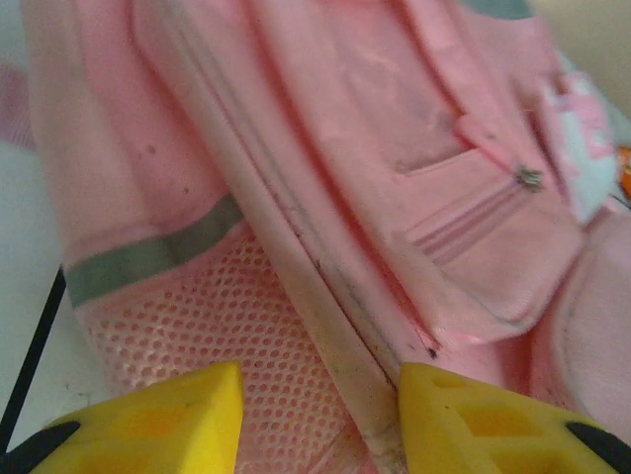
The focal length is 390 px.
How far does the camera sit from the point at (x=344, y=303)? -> 9.9 cm
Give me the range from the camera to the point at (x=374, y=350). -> 9.7 cm
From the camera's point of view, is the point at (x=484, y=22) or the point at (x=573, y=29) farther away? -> the point at (x=573, y=29)
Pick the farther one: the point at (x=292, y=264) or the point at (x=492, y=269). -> the point at (x=492, y=269)
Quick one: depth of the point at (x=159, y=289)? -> 10.5 cm
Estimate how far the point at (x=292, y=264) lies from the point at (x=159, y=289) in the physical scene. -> 3.7 cm
